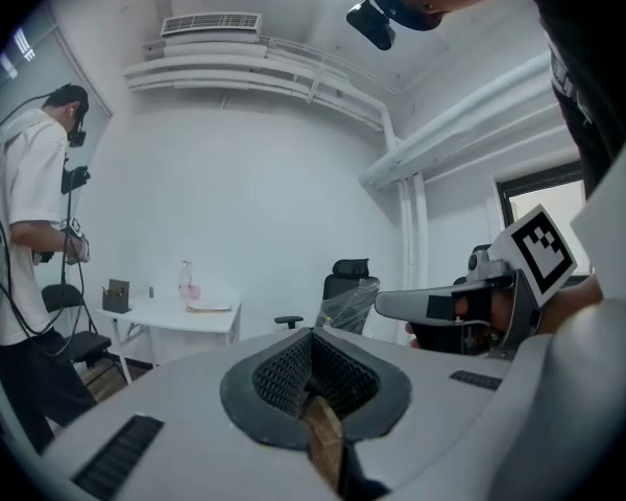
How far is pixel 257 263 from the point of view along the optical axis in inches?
49.29

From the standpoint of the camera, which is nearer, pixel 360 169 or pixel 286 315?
pixel 286 315

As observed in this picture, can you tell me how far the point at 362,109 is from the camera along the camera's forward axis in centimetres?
136.0

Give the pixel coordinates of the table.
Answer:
(182, 313)

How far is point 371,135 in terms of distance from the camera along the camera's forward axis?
1.842m

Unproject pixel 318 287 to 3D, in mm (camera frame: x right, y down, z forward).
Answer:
(53, 340, 1421)

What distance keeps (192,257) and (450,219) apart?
225.5 centimetres

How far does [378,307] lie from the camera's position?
145 millimetres

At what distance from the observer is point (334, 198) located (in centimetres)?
154.1

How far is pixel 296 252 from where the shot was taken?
137.3 centimetres

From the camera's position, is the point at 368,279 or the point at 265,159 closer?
the point at 368,279

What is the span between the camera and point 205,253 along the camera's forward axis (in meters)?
1.112

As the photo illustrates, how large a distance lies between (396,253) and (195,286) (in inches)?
82.60

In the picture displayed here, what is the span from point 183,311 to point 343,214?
5.065ft

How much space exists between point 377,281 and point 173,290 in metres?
1.579

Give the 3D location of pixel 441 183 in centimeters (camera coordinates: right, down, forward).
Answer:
(127.8, -66.5, 124.8)

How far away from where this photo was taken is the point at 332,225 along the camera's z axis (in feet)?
4.954

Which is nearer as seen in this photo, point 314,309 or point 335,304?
point 335,304
